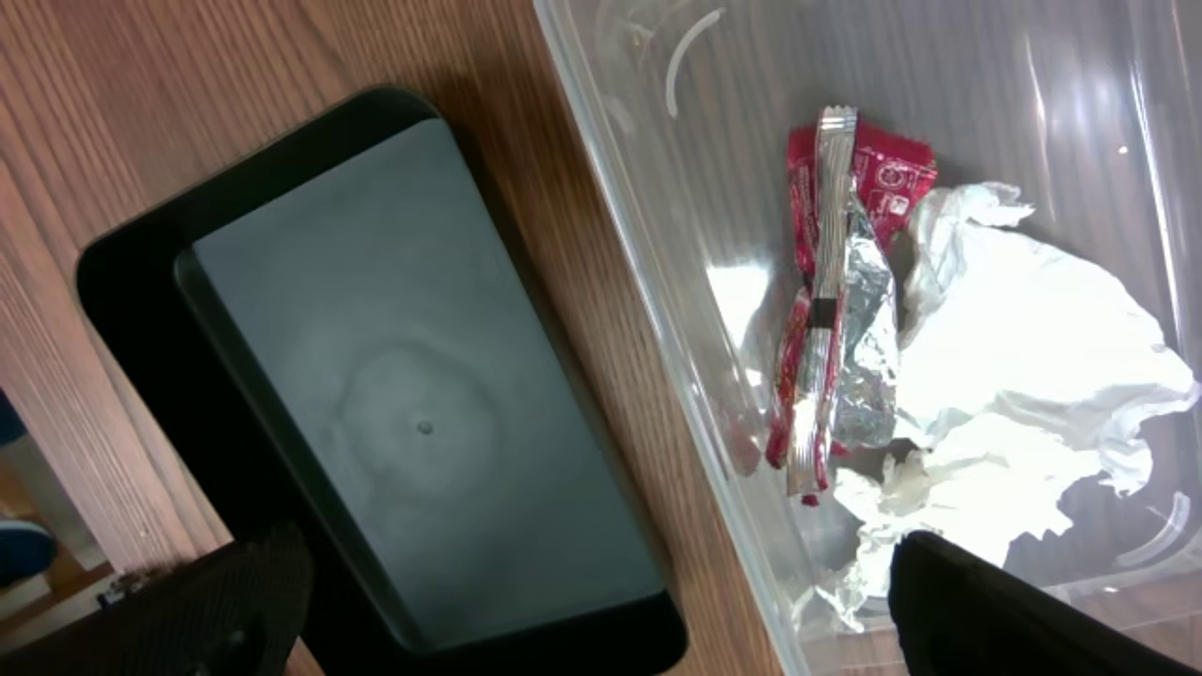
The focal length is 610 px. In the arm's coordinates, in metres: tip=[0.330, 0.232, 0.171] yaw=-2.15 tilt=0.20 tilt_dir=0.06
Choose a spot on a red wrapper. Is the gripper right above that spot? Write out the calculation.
Red wrapper: pixel (891, 160)
Spot straight below the gripper: (649, 301)
Gap right in the picture ~ 0.079 m
Gap up in the picture ~ 0.059 m
Picture right, in the arm's axes = (cos(yaw), sin(yaw)) = (cos(-2.15), sin(-2.15)) = (-0.547, -0.837)
Picture up, in the arm's axes = (-sin(yaw), cos(yaw)) = (0.837, -0.547)
Move = gap right * picture right + gap up * picture up = 0.079 * (-0.547, -0.837) + 0.059 * (0.837, -0.547) = (0.006, -0.098) m
New position = tip + move = (0.330, 0.232) + (0.006, -0.098) = (0.336, 0.134) m
Length of the move = sqrt(0.006**2 + (-0.098)**2) = 0.098 m
Lined up (within 0.02 m)? 0.098 >= 0.02, so no
